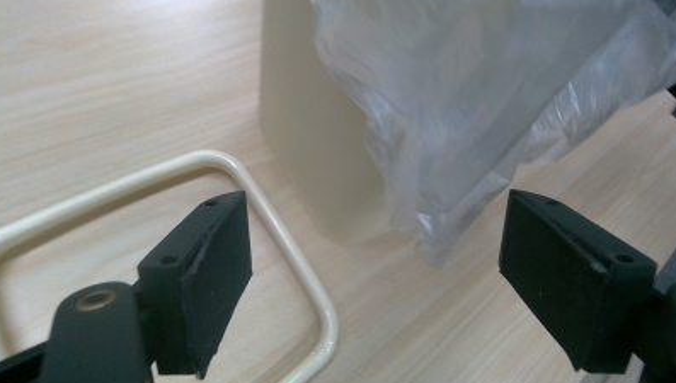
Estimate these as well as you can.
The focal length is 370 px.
camera-to-surface at [125, 176] distance - 24 cm
viewer distance to the surface at [125, 36] - 29 cm
distance camera to the surface at [544, 331] - 28 cm
distance camera to the surface at [210, 111] - 28 cm
the surface at [217, 215] camera range - 9 cm
the surface at [441, 342] camera depth - 25 cm
distance from camera to the surface at [501, 228] - 31 cm
range the surface at [125, 36] to the surface at [544, 331] - 40 cm
